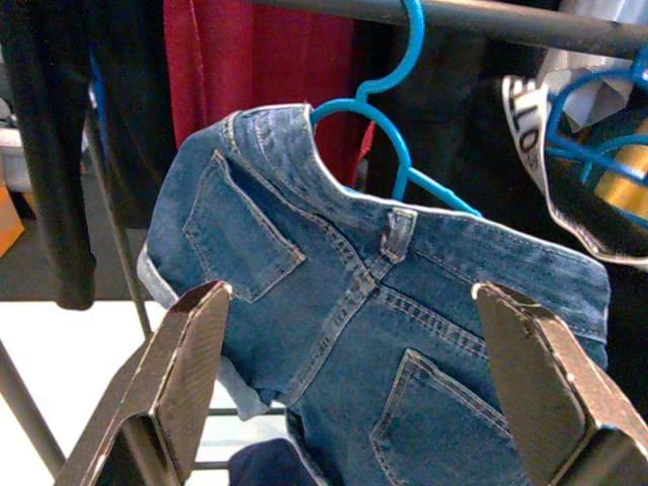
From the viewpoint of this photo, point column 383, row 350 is 27.1 centimeters away.
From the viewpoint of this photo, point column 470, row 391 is 24.3 centimeters away.
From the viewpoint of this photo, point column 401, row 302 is 24.7 centimeters away.
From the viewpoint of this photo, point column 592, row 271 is 19.5 centimeters away.
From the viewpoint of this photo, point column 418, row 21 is 20.0 centimeters away.
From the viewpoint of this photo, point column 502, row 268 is 20.6 centimeters away.
